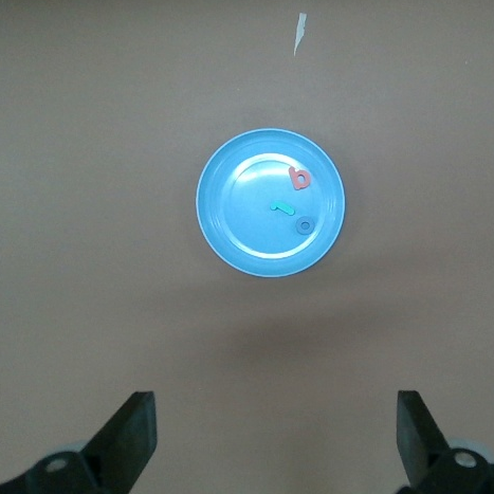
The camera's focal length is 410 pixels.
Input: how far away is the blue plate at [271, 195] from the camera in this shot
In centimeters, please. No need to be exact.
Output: 56
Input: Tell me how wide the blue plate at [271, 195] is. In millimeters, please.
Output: 197
